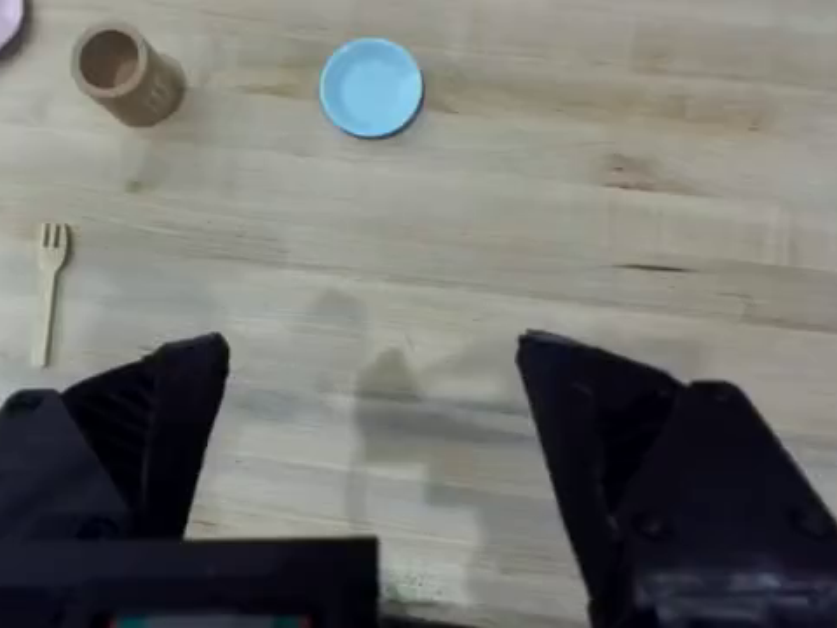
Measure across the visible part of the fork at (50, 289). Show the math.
Physical span ≈ 10.8 cm
Edge pixels: (47, 360), (53, 224)
Span in the image = √((53 - 47)² + (360 - 224)²) = 136 px
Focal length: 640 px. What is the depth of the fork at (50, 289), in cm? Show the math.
Depth = focal length · physical span / span in the image = 640 · 10.8 / 136 = 50.8 cm
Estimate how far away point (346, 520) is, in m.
0.475
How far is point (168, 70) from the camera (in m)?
0.489
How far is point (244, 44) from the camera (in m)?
0.513
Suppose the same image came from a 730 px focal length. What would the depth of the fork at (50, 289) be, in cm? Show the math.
Depth = focal length · physical span / span in the image = 730 · 10.8 / 136 = 58.0 cm
